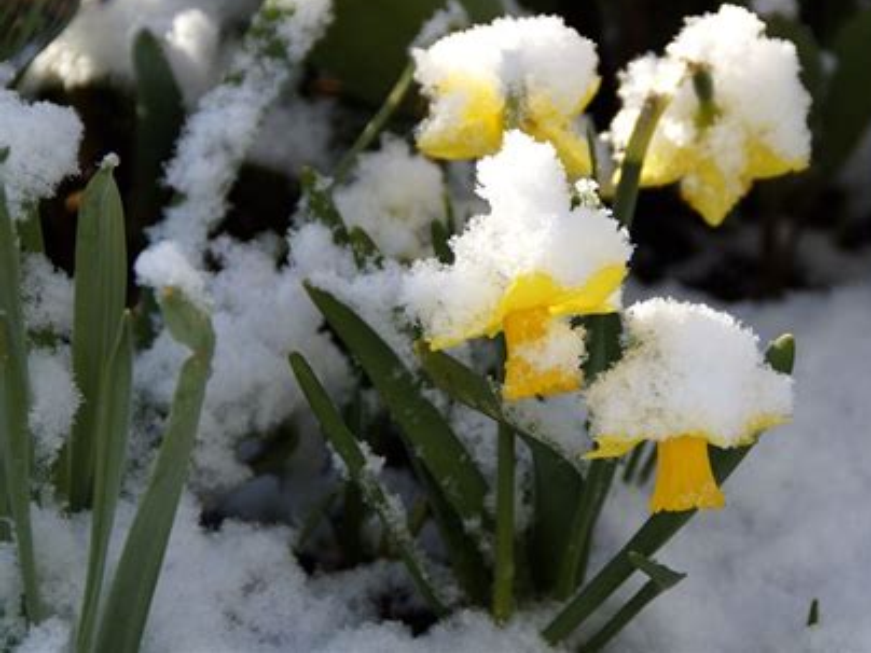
Of the spot at pixel [809, 468] and the spot at pixel [546, 85], the camera is closer to the spot at pixel [546, 85].
The estimated depth of the green leaf near [95, 320] from the camera is 60.4 centimetres.
The z-distance from the camera to the green stem near [505, 524] is 63.7 centimetres.
The segment joining the green leaf near [95, 320] and the green stem near [505, 524] has a length of 13.1 centimetres.
The distance of the spot at pixel [546, 85] from the spot at pixel [645, 328] is about 8.8 centimetres.
The picture puts the spot at pixel [529, 184] at a depth of 58.8 centimetres.
